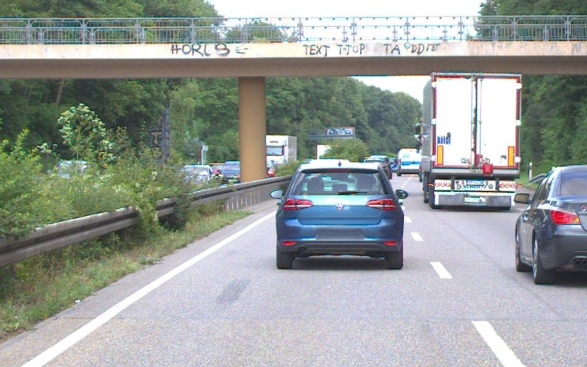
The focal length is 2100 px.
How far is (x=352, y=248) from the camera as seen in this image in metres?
26.9

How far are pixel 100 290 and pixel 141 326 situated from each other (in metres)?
4.01

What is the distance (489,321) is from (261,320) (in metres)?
2.14

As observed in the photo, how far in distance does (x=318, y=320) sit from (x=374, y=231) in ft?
23.7

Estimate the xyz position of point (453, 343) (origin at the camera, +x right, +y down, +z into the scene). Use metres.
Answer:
(1.34, 1.32, 17.46)

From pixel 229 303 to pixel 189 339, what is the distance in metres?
4.26

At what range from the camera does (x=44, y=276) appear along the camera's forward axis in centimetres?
2353

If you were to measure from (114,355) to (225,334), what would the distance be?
213cm

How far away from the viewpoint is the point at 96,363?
1559 centimetres

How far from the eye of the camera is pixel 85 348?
16.7 m

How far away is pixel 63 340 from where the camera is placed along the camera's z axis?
17447mm

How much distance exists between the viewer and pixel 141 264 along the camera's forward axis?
2819 cm

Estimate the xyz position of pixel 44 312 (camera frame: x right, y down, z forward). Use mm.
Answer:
(-2298, 1180, 19416)

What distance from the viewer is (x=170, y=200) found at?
111ft

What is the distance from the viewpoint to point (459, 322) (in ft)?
63.2

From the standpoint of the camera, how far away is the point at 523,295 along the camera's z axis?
23.6m

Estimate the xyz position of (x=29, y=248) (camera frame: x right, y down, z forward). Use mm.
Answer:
(-2648, 647, 21067)
